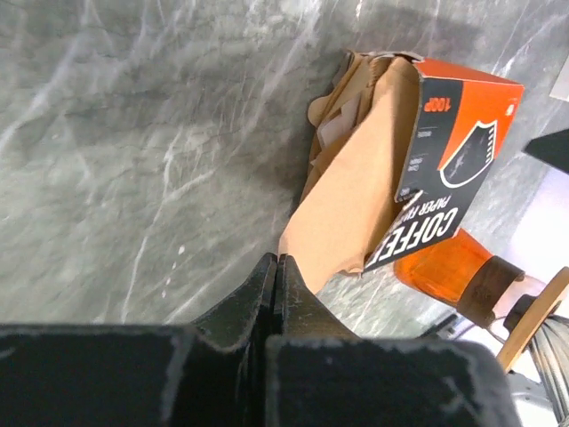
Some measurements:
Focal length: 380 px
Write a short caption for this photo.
A dark gripper reaches toward brown coffee filters in an open orange and black box on a grey marbled surface.
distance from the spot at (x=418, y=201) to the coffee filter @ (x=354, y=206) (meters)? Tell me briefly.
Looks like 0.056 meters.
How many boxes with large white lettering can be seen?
There is one box with large white lettering.
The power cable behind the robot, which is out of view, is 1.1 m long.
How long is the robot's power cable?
The power cable is 1.1 m long.
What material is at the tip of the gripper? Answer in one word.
Paper
